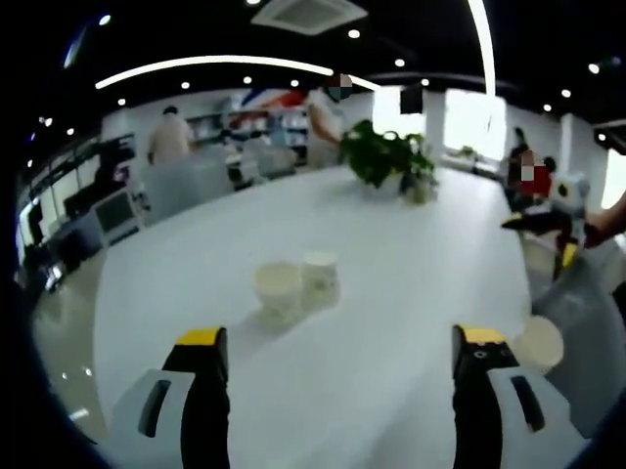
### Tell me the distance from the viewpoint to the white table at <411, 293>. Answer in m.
The distance from the camera to the white table at <411, 293> is 0.352 m.

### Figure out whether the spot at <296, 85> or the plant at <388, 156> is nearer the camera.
For the plant at <388, 156> versus the spot at <296, 85>, closer to the camera is the plant at <388, 156>.

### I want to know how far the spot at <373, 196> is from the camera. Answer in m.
The spot at <373, 196> appears at a camera distance of 0.836 m.

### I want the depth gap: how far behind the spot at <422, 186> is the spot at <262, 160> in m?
Depth-wise, the spot at <262, 160> exceeds the spot at <422, 186> by 1.509 m.

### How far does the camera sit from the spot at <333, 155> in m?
Judging by eye, the spot at <333, 155> is 1.375 m from the camera.

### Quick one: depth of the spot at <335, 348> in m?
The estimated depth of the spot at <335, 348> from the camera is 0.262 m.

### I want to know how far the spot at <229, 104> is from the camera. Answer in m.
Along the camera's viewing axis, the spot at <229, 104> is 3.640 m out.

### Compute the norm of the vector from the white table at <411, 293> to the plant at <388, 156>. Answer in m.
The white table at <411, 293> and the plant at <388, 156> sit about 0.508 m from each other.

